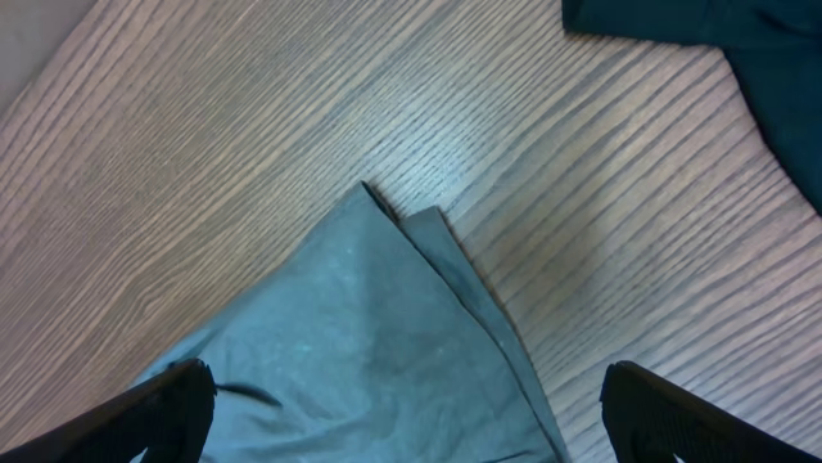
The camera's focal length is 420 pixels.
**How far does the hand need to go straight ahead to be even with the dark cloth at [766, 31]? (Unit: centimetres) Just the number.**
16.0

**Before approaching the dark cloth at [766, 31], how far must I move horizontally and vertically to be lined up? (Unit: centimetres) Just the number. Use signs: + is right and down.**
17.9, -7.5

